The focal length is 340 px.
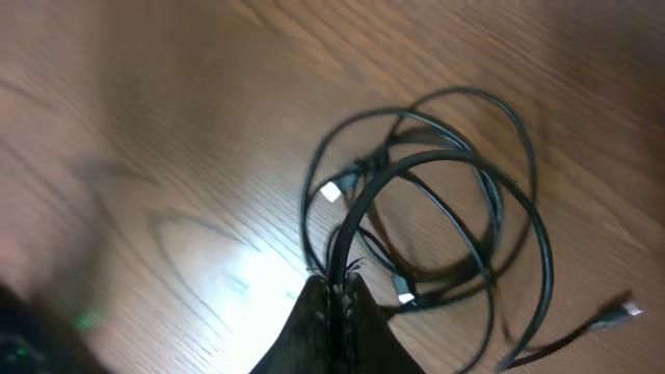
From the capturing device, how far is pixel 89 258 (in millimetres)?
343

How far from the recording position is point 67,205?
0.348 metres

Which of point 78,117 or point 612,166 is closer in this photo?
point 612,166

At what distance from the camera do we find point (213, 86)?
322 mm

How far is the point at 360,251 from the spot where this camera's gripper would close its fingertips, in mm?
207

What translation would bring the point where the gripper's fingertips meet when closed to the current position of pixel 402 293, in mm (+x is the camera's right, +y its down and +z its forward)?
(64, 59, 198)

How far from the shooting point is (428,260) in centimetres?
29.0

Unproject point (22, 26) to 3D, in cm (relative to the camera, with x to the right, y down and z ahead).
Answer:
(-32.8, -17.0, 35.7)

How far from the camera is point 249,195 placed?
1.037ft

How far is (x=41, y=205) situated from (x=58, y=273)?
7.5 cm

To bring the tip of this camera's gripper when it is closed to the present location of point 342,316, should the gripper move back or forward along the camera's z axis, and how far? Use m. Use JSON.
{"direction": "back", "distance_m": 0.025}

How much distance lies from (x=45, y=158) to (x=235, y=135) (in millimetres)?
215

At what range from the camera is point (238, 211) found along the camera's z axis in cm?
31.8

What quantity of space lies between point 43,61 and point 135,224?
203 millimetres

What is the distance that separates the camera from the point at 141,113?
33.4 centimetres

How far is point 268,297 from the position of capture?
313mm

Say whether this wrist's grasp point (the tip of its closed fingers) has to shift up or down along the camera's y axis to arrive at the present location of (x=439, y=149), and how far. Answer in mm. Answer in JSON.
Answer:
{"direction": "up", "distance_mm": 66}

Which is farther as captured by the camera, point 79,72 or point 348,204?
point 79,72

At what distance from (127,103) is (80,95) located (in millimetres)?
56

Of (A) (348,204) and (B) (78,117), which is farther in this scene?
(B) (78,117)

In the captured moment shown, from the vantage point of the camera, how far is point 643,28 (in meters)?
0.265

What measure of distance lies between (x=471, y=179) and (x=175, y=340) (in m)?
0.316

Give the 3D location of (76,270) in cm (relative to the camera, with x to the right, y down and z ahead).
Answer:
(-26.2, 8.8, 34.6)

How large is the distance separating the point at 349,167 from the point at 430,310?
14.2cm

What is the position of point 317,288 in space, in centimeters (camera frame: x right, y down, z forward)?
(-0.3, 2.5, 8.2)
